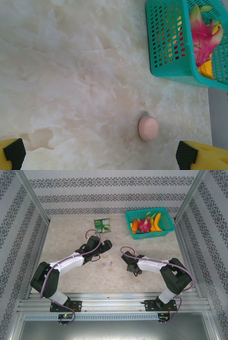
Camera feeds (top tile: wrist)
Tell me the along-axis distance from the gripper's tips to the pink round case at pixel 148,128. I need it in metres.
0.165 metres

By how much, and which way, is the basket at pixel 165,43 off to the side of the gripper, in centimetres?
Right by 13.5 centimetres

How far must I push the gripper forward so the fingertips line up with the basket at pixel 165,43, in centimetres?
26.5 centimetres

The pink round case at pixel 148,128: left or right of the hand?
Right

